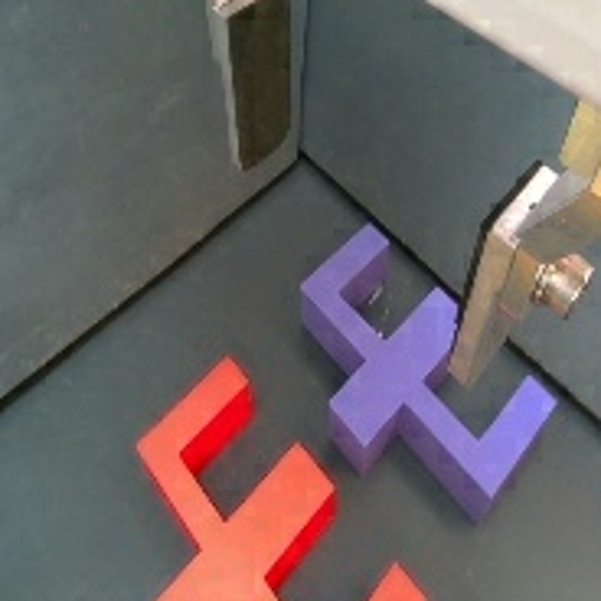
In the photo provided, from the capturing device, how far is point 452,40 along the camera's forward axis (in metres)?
0.375

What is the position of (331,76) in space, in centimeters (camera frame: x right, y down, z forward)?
(2.6, -13.9, 43.3)

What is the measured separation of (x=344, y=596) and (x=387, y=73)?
290 mm

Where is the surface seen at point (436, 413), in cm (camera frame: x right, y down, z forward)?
(7.9, 4.9, 29.3)

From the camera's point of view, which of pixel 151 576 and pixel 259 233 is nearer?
pixel 151 576

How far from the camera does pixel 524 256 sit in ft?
0.348

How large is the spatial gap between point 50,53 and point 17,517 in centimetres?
21.9

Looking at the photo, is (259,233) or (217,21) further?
(259,233)

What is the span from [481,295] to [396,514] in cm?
20.1

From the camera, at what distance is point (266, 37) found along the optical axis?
158 mm

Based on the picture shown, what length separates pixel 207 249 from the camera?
15.91 inches

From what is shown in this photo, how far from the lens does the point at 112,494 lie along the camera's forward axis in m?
0.307

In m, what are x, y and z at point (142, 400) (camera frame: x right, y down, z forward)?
(-0.104, 0.050, 0.339)

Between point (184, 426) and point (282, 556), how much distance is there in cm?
8.1

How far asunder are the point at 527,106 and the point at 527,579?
229mm

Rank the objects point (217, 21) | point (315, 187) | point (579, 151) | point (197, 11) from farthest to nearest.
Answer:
point (315, 187), point (197, 11), point (217, 21), point (579, 151)

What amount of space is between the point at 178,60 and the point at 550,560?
1.152ft

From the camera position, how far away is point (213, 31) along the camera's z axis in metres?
0.154

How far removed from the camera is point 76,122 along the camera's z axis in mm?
350

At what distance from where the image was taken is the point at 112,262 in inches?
14.37

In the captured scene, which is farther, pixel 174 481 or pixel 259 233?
pixel 259 233

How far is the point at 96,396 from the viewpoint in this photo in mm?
341

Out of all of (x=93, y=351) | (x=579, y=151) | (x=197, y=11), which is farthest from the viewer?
(x=197, y=11)
